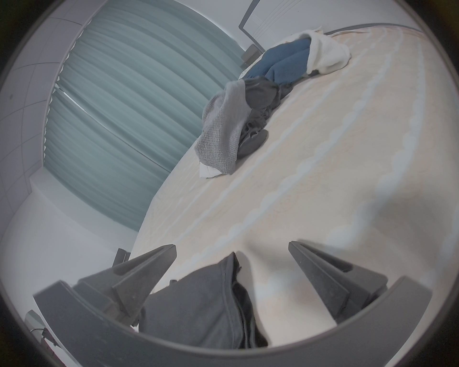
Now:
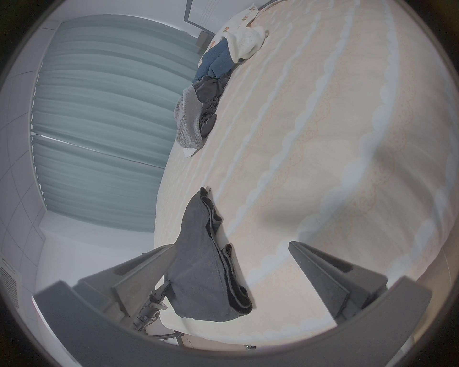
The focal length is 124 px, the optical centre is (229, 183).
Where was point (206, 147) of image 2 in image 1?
[240, 176]
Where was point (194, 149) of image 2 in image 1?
[218, 172]
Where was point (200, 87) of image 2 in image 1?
[254, 86]
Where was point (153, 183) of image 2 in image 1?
[154, 183]
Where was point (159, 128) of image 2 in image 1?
[178, 129]
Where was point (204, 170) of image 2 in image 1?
[232, 220]
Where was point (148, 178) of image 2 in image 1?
[150, 175]
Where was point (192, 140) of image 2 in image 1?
[222, 157]
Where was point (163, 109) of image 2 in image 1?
[188, 111]
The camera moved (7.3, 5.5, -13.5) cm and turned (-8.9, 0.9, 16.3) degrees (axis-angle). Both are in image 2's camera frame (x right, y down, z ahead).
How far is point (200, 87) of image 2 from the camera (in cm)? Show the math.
In image 1: (254, 86)
Lens distortion: too large to triangulate
Estimated depth ≈ 31.9 cm
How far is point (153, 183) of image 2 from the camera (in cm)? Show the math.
In image 1: (154, 183)
Lens distortion: too large to triangulate
Estimated depth ≈ 172.6 cm
